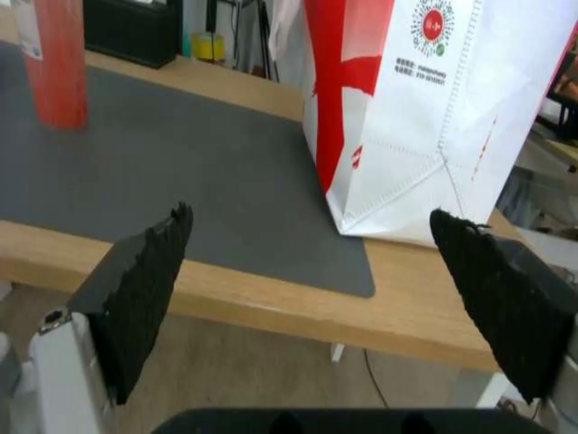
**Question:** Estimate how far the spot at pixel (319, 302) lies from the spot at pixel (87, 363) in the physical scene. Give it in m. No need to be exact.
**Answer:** 0.25 m.

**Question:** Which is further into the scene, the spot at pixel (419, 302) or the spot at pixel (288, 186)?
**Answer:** The spot at pixel (288, 186).

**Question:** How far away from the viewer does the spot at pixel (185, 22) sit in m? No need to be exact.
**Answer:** 1.04 m.

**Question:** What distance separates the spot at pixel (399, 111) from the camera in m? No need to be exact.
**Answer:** 0.32 m.

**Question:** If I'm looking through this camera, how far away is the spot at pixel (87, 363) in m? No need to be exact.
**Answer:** 0.06 m.

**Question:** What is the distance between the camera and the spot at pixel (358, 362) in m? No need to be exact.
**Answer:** 1.26 m.

